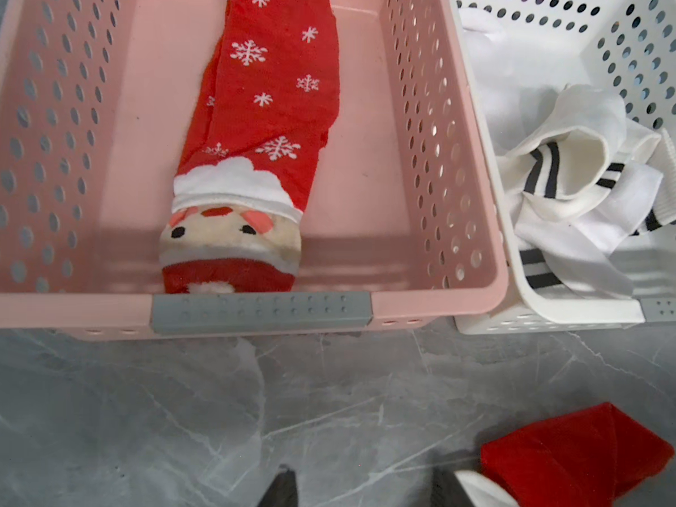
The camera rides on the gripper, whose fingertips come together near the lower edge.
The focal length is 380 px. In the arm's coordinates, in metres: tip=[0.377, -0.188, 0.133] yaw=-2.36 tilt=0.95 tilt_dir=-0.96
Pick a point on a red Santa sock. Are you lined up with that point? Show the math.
Red Santa sock: pixel (270, 82)
Going straight down, the gripper lands at: (318, 482)
Offset right in the picture ≈ -0.050 m
Offset up in the picture ≈ 0.224 m
Picture right, in the arm's axes = (cos(yaw), sin(yaw)) = (cos(-2.36), sin(-2.36)) = (-0.710, -0.704)
Picture up, in the arm's axes = (-sin(yaw), cos(yaw)) = (0.704, -0.710)
Move = offset right × picture right + offset up × picture up = -0.050 × (-0.710, -0.704) + 0.224 × (0.704, -0.710) = (0.193, -0.124) m
Target = tip + move = (0.377, -0.188) + (0.193, -0.124) = (0.570, -0.312) m
Length of the move = √(0.193² + (-0.124)²) = 0.229 m
Lined up (within 0.02 m)? 0.229 ≥ 0.02, so no
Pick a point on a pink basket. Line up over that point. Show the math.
Pink basket: pixel (112, 26)
Going straight down, the gripper lands at: (318, 482)
Offset right in the picture ≈ -0.150 m
Offset up in the picture ≈ 0.243 m
Picture right, in the arm's axes = (cos(yaw), sin(yaw)) = (cos(-2.36), sin(-2.36)) = (-0.710, -0.704)
Picture up, in the arm's axes = (-sin(yaw), cos(yaw)) = (0.704, -0.710)
Move = offset right × picture right + offset up × picture up = -0.150 × (-0.710, -0.704) + 0.243 × (0.704, -0.710) = (0.278, -0.067) m
Target = tip + move = (0.377, -0.188) + (0.278, -0.067) = (0.655, -0.255) m
Length of the move = √(0.278² + (-0.067)²) = 0.286 m
Lined up to begin with (within 0.02 m)? 0.286 ≥ 0.02, so no
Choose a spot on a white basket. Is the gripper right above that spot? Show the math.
White basket: pixel (606, 28)
Going straight down, the gripper lands at: (318, 482)
Offset right in the picture ≈ 0.243 m
Offset up in the picture ≈ 0.356 m
Picture right, in the arm's axes = (cos(yaw), sin(yaw)) = (cos(-2.36), sin(-2.36)) = (-0.710, -0.704)
Picture up, in the arm's axes = (-sin(yaw), cos(yaw)) = (0.704, -0.710)
Move = offset right × picture right + offset up × picture up = 0.243 × (-0.710, -0.704) + 0.356 × (0.704, -0.710) = (0.078, -0.424) m
Target = tip + move = (0.377, -0.188) + (0.078, -0.424) = (0.455, -0.612) m
Length of the move = √(0.078² + (-0.424)²) = 0.431 m
Lined up (within 0.02 m)? 0.431 ≥ 0.02, so no
